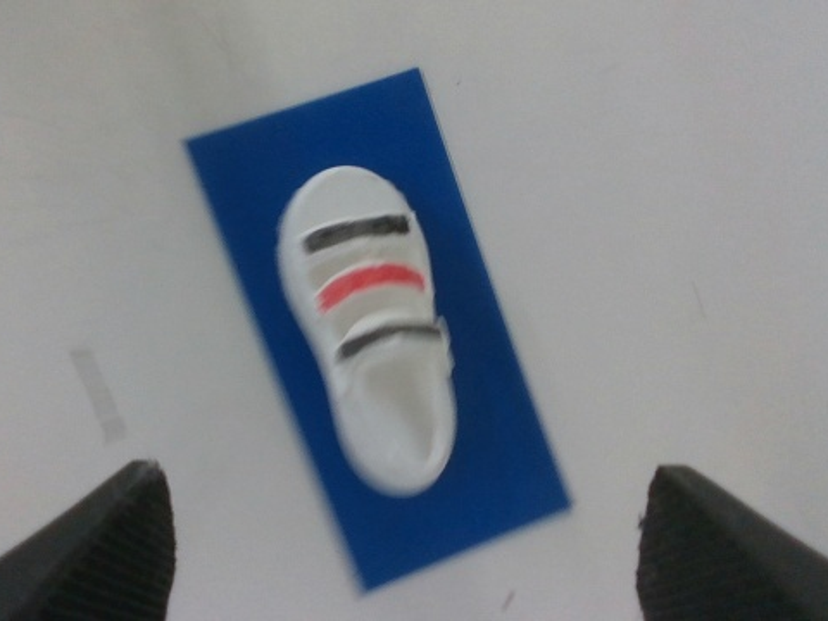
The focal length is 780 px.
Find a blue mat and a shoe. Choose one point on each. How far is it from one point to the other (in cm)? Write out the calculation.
Blue mat: at (476, 452), depth: about 31.9 cm
Shoe: at (376, 318), depth: about 27.5 cm
Difference across the image: about 6.9 cm
Depth difference = 31.9 - 27.5 = 4.4 cm
Straight-line distance = sqrt(difference across the image^2 + depth difference^2) = sqrt(6.9^2 + 4.4^2) = 8.2 cm
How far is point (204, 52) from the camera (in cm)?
30.2
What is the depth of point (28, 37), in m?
0.29
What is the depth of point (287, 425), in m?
0.31
